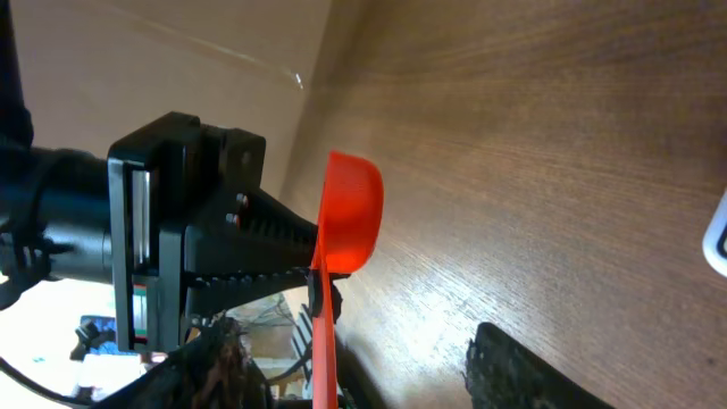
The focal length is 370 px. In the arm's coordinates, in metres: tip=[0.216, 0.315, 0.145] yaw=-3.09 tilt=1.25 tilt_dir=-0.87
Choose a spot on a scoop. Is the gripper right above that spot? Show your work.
Scoop: at (352, 202)
Where the gripper would land: (667, 355)
Offset right in the picture ~ -0.039 m
Offset up in the picture ~ 0.059 m
Picture right, in the arm's axes = (cos(yaw), sin(yaw)) = (cos(-3.09), sin(-3.09)) = (-0.999, -0.052)
Picture up, in the arm's axes = (-sin(yaw), cos(yaw)) = (0.052, -0.999)
Move = offset right * picture right + offset up * picture up = -0.039 * (-0.999, -0.052) + 0.059 * (0.052, -0.999) = (0.042, -0.057) m
New position = tip + move = (0.216, 0.315) + (0.042, -0.057) = (0.258, 0.258) m
Length of the move = sqrt(0.042**2 + (-0.057)**2) = 0.071 m
Lined up (within 0.02 m)? 0.071 >= 0.02, so no
